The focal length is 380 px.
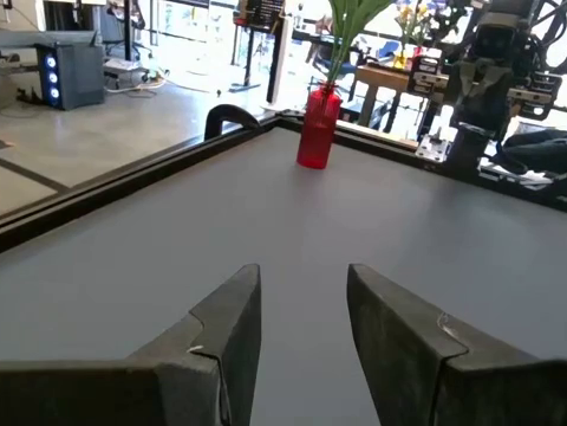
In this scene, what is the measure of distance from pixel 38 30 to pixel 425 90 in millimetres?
3479

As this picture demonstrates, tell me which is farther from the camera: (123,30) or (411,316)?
(123,30)

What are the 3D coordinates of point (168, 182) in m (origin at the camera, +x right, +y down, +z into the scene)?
(-0.150, -0.039, 0.495)

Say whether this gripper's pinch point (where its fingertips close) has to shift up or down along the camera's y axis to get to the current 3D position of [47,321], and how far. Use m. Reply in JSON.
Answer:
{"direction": "down", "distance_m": 0.060}

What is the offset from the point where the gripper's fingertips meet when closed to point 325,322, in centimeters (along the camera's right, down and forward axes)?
(2.9, 7.3, 21.6)

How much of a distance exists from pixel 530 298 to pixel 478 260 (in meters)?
0.07

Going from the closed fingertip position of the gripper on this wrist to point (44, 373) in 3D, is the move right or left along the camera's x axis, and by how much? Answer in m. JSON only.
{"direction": "left", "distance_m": 0.028}

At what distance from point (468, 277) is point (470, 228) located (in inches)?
5.10

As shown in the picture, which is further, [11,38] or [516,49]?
[11,38]

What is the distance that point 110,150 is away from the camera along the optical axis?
2511 mm

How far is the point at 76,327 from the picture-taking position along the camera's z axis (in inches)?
10.77

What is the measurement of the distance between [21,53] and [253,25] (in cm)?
217.4

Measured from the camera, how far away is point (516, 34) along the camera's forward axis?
0.50 meters

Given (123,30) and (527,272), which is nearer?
(527,272)

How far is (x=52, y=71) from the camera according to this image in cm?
288.9

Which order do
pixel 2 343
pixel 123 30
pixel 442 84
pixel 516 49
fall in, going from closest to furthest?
pixel 2 343 < pixel 516 49 < pixel 442 84 < pixel 123 30

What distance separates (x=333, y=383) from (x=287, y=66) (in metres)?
4.38

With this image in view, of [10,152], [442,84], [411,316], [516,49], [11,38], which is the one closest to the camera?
[411,316]

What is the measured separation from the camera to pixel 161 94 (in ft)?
12.77

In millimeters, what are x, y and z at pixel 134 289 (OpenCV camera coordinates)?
(-127, 65, 318)

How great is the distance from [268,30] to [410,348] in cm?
433.5

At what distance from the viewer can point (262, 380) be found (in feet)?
0.87

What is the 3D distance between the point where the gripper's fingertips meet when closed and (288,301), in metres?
0.24

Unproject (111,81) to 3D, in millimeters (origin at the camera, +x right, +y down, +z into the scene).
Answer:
(-1738, -1330, 3798)

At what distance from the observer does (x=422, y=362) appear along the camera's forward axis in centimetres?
6.5

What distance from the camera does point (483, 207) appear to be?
60.0cm

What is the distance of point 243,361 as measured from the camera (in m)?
0.08
